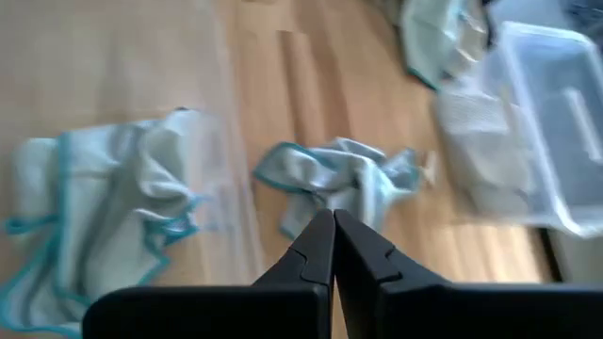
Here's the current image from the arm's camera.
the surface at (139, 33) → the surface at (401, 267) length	396 mm
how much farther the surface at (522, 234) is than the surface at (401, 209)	72 mm
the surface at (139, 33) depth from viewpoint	348 mm
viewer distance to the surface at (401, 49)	496 mm
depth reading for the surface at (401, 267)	65 mm
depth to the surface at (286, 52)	415 mm
